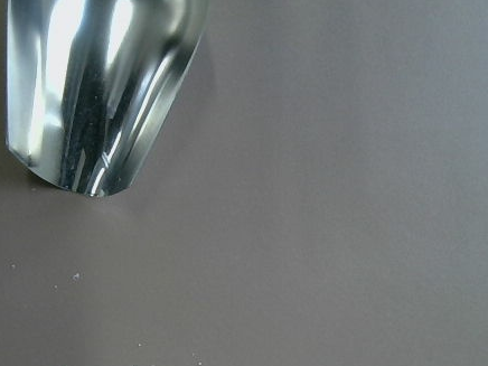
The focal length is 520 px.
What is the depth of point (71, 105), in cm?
27.0
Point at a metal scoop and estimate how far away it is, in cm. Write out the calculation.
Pixel: (99, 78)
Endpoints: (6, 92), (177, 92)
Apparent size = 177 − 6 = 171 px
Actual size ≈ 8.8 cm
Distance from the camera = focal length × actual size / apparent size = 520 × 8.8 / 171 = 26.8 cm
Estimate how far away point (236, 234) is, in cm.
29.8
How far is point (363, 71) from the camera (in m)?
0.29
